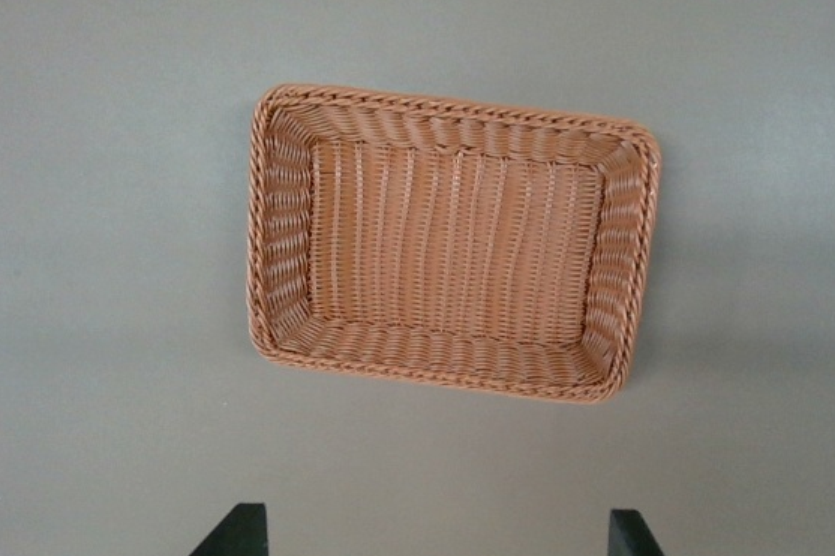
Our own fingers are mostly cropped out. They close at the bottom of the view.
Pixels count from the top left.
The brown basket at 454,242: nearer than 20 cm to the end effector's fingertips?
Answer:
nope
